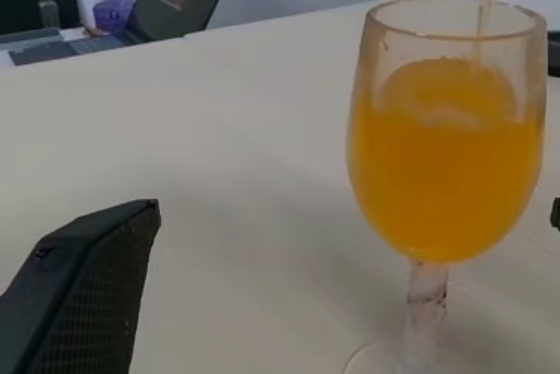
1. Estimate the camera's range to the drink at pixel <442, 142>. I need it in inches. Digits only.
7.5
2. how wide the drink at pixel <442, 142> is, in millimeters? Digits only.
68
